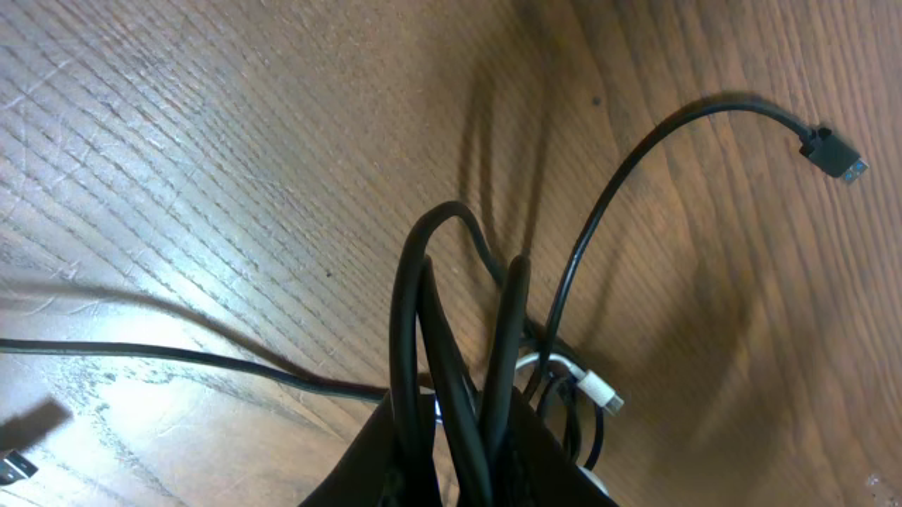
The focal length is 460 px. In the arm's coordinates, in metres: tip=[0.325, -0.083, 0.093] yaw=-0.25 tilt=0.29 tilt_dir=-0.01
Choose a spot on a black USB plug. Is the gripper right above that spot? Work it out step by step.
Black USB plug: at (832, 154)
Spot straight below the gripper: (381, 244)
Offset right in the image: about 0.227 m
Offset up in the image: about 0.030 m
Image right, in the arm's axes = (cos(yaw), sin(yaw)) = (cos(-0.25), sin(-0.25)) = (0.969, -0.247)
Image up, in the arm's axes = (-sin(yaw), cos(yaw)) = (0.247, 0.969)
Move = offset right * image right + offset up * image up = 0.227 * (0.969, -0.247) + 0.030 * (0.247, 0.969) = (0.227, -0.027) m
Target = tip + move = (0.325, -0.083) + (0.227, -0.027) = (0.552, -0.110) m
Length of the move = sqrt(0.227^2 + (-0.027)^2) = 0.229 m
Lined up (within 0.02 m)? 0.229 >= 0.02, so no
